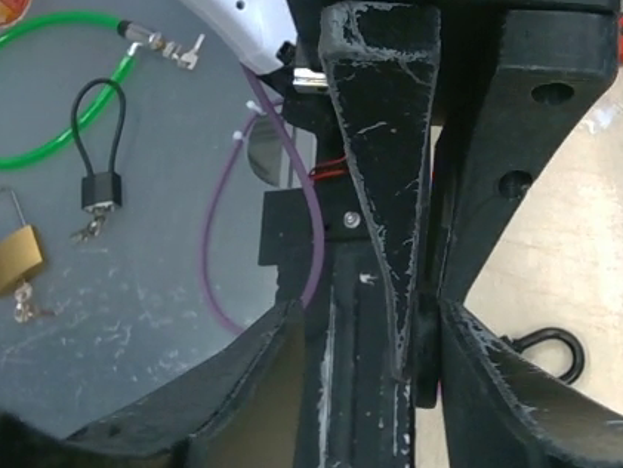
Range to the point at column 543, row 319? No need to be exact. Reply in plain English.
From the look of it, the point at column 543, row 319 is 443 millimeters from the camera.

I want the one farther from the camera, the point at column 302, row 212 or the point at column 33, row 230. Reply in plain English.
Out of the point at column 302, row 212 and the point at column 33, row 230, the one further from the camera is the point at column 33, row 230.

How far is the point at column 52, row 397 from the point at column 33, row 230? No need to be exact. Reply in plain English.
The Euclidean distance from the point at column 52, row 397 to the point at column 33, row 230 measures 157 millimeters.

